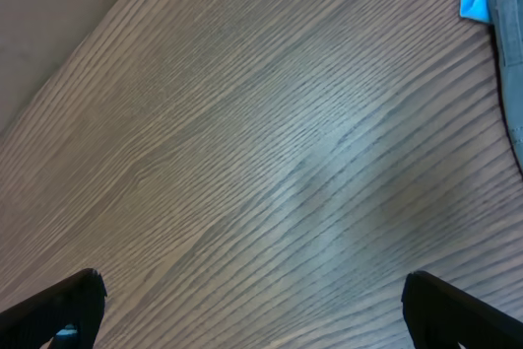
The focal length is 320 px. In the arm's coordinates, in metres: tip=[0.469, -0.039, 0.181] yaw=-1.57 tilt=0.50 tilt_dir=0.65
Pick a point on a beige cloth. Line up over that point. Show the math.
Beige cloth: pixel (12, 34)
Spot straight below the gripper: (322, 205)
Gap right in the image ≈ -0.291 m
Gap up in the image ≈ 0.157 m
Image right, in the arm's axes = (cos(yaw), sin(yaw)) = (cos(-1.57), sin(-1.57)) = (0.001, -1.000)
Image up, in the arm's axes = (-sin(yaw), cos(yaw)) = (1.000, 0.001)
Move = gap right · image right + gap up · image up = -0.291 · (0.001, -1.000) + 0.157 · (1.000, 0.001) = (0.157, 0.291) m
New position = tip + move = (0.469, -0.039) + (0.157, 0.291) = (0.626, 0.252) m
Distance to move = √(0.157² + 0.291²) = 0.331 m
Lined up before moving (within 0.02 m)? 0.331 ≥ 0.02, so no
